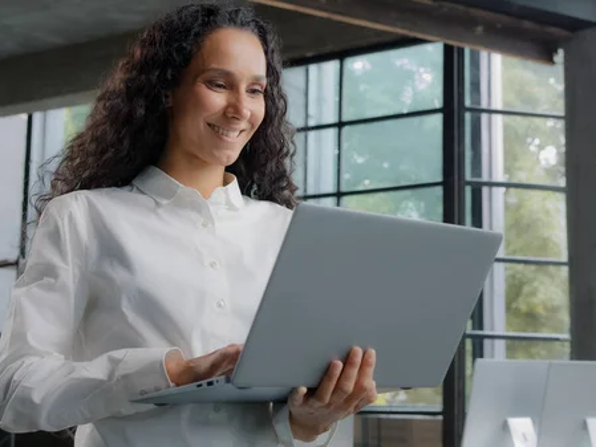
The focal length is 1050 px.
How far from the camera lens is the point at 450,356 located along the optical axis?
1.31 metres

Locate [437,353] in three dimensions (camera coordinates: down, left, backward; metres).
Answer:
(0.16, -0.17, -1.29)

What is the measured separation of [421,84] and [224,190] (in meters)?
4.50

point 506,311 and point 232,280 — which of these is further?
point 506,311

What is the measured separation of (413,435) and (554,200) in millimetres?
1467

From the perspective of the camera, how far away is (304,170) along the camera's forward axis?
20.0ft

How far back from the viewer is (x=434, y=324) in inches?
49.9

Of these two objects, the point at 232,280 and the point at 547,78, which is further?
the point at 547,78

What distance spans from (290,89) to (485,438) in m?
3.68

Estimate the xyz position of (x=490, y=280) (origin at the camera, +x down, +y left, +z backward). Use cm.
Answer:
(30, -103, -561)

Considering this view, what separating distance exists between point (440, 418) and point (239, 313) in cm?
430

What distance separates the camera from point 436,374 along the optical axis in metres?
1.30

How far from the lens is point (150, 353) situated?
123 centimetres

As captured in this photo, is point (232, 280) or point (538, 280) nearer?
point (232, 280)

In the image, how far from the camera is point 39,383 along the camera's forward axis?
1230 millimetres

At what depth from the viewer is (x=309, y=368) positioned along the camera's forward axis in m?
1.18

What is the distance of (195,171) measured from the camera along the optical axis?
148cm

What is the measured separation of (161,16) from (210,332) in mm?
526

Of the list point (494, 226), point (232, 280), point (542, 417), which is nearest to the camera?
point (232, 280)

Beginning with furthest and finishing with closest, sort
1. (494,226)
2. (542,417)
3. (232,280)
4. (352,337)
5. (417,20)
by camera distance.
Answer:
(494,226) → (417,20) → (542,417) → (232,280) → (352,337)

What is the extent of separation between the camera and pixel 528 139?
18.7 feet

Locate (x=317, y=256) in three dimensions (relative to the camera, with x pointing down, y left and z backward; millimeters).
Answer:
(36, -21, -1131)

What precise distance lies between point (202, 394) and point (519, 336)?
456 centimetres
